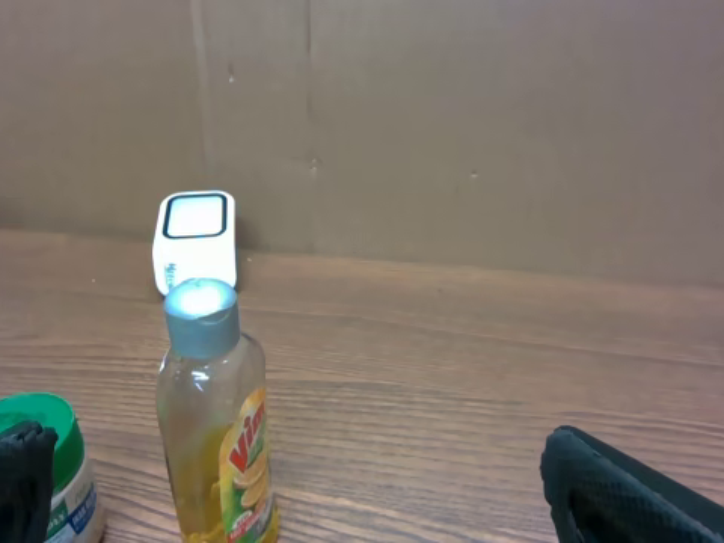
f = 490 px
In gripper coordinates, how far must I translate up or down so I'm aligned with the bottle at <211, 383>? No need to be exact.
It's 6 cm down in the gripper's frame.
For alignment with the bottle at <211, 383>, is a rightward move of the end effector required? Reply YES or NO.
NO
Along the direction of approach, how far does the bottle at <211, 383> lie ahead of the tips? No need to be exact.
10 cm along the approach axis.
